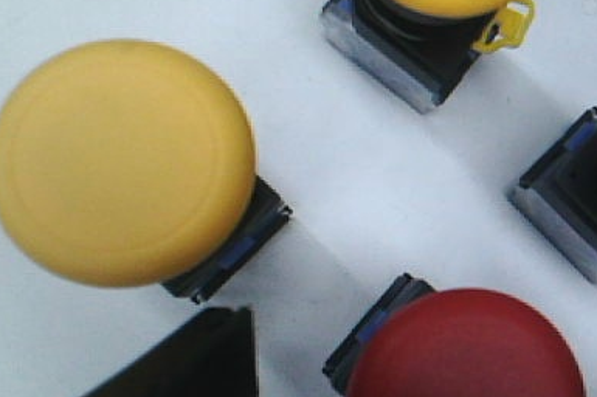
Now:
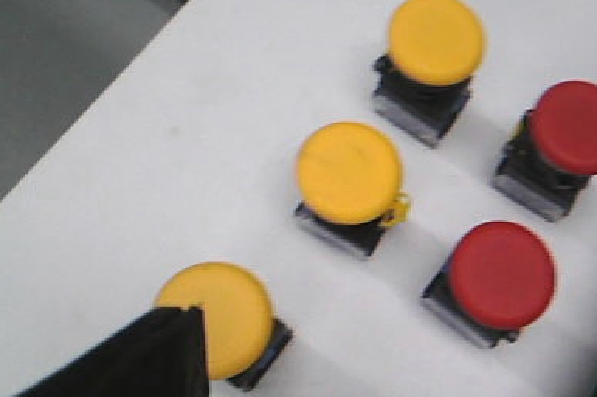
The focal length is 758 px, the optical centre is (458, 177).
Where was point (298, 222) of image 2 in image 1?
[327, 30]
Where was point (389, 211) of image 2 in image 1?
[497, 22]
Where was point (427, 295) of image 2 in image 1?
[527, 184]
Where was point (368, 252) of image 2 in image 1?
[439, 95]
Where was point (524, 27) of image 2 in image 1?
out of view
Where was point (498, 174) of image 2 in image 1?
out of view
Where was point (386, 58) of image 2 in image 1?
out of view
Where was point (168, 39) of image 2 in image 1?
out of view
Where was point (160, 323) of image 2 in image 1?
on the gripper
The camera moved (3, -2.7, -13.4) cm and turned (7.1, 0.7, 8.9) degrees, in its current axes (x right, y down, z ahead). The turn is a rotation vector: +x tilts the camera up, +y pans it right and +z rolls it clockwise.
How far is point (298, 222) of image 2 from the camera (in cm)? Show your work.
Match in image 1: (327, 30)
Lens distortion: small
Without the rotation = (327, 30) rotated by (-7.1, -0.7, -8.9) degrees = (306, 147)
Disparity in y = 147 - 222 = -75 px
Pixels from centre = 147 - 177 = -30 px
Depth = (focal length * move down - pixels from centre * move ahead) / disparity = (758 * (-2.7) - (-30) * (-13.4)) / (-75) = (-2046.6 - 402) / (-75) = -2448.6 / (-75) = 32.6 cm
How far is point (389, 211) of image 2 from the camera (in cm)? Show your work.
Match in image 1: (497, 22)
Lens distortion: small
Without the rotation = (497, 22) rotated by (-7.1, -0.7, -8.9) degrees = (470, 114)
Disparity in y = 114 - 211 = -97 px
Pixels from centre = 114 - 177 = -63 px
Depth = (focal length * move down - pixels from centre * move ahead) / disparity = (758 * (-2.7) - (-63) * (-13.4)) / (-97) = (-2046.6 - 844.2) / (-97) = -2890.8 / (-97) = 29.8 cm
